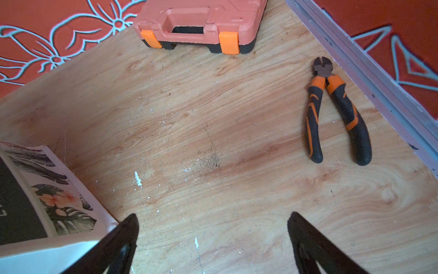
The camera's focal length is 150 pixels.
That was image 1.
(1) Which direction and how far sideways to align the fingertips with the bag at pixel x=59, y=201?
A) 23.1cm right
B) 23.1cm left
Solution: B
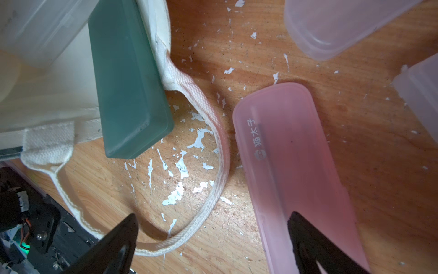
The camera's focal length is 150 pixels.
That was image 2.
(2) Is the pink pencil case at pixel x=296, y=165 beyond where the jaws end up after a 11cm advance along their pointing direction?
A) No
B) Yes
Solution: A
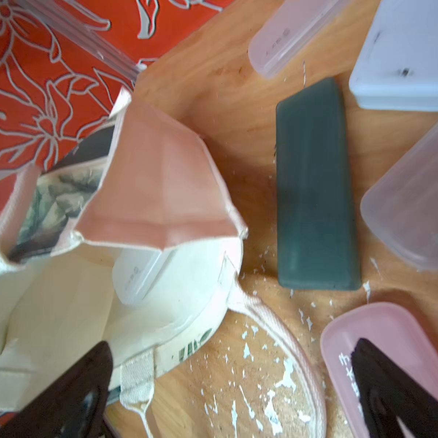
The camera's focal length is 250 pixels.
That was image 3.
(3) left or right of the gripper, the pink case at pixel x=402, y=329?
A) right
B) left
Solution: A
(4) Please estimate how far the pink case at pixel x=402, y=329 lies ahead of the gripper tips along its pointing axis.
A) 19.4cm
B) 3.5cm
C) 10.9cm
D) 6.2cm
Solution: D
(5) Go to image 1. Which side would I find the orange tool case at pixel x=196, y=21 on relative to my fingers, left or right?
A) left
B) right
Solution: A
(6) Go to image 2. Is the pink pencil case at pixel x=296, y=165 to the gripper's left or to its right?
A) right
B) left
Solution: A
